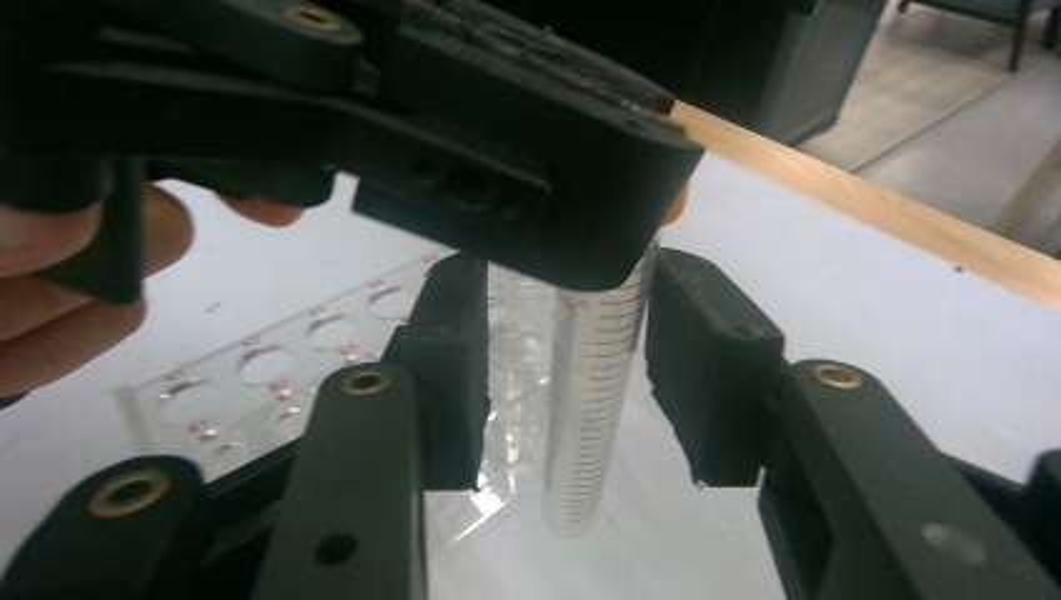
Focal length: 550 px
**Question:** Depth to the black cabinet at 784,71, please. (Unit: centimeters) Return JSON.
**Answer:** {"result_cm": 135.8}

